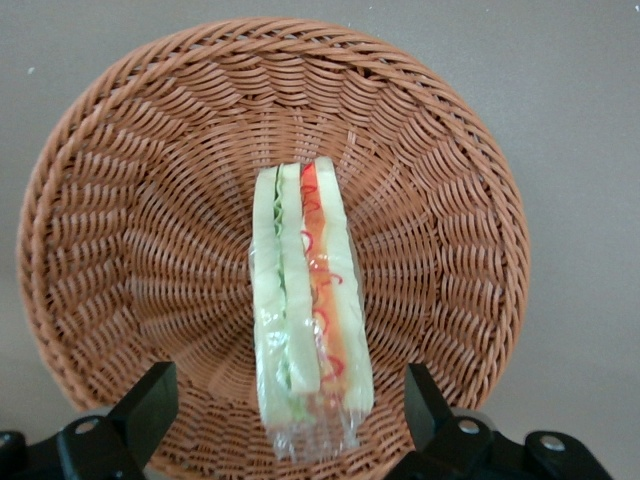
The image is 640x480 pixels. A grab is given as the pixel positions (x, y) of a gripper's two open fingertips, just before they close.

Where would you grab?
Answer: [[235, 313], [381, 296]]

